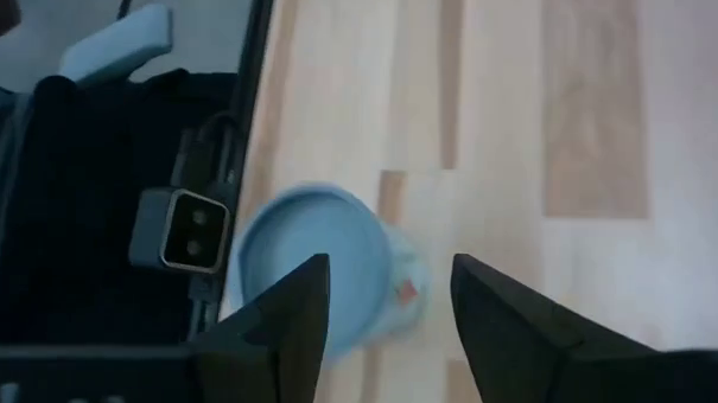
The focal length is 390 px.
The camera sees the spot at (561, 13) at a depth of 21.7 cm.
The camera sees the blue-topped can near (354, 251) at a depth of 13.6 cm.
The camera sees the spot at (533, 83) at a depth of 21.2 cm.
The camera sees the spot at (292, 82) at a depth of 27.5 cm.
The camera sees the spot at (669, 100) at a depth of 18.6 cm.
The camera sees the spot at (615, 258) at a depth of 17.6 cm.
